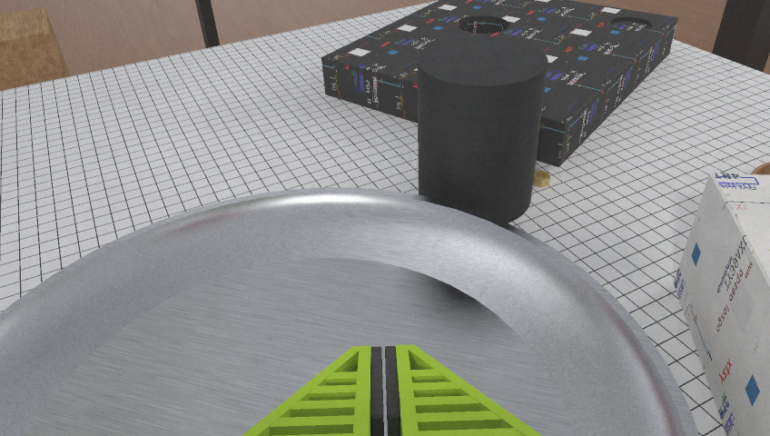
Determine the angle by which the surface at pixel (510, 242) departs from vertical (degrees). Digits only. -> 44
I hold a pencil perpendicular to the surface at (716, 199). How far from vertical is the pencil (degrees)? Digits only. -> 89
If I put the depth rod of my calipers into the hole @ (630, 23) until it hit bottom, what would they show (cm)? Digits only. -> 0.3
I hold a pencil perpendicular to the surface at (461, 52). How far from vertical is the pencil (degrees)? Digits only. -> 0
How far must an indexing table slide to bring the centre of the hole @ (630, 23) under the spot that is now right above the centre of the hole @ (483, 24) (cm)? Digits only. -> 11.0
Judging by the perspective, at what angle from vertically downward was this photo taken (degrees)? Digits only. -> 53
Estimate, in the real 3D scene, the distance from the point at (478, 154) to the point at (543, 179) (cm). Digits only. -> 6.7
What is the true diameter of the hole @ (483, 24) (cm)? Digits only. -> 4.1
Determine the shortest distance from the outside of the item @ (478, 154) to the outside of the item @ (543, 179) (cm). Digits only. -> 0.3
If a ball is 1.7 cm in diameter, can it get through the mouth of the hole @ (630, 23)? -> yes
